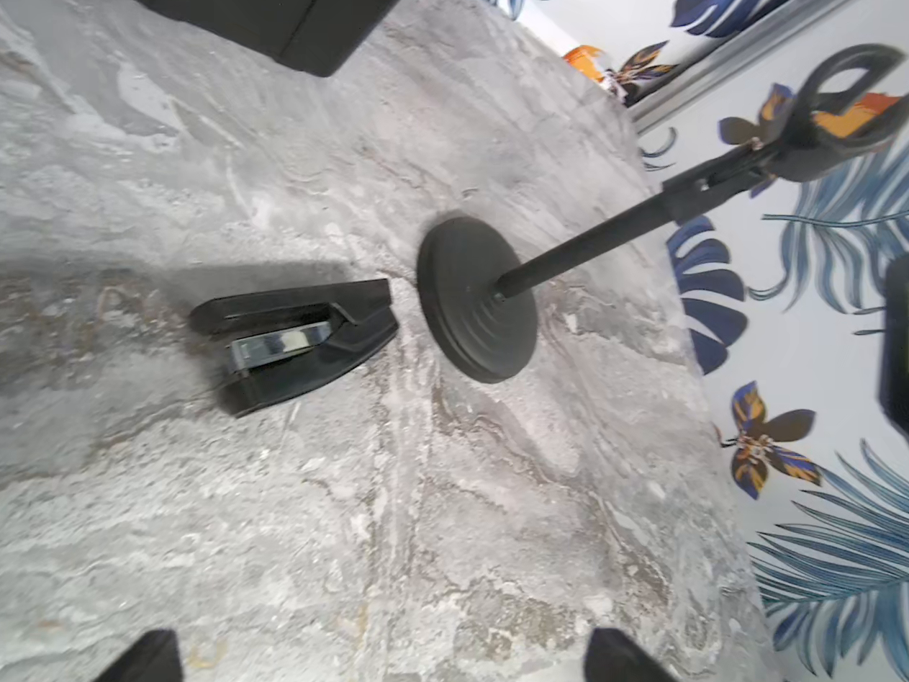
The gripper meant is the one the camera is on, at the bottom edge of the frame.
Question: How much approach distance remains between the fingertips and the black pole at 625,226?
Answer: ~22.4 centimeters.

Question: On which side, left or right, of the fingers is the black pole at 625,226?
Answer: Right.

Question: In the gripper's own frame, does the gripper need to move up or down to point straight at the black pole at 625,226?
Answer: Up.

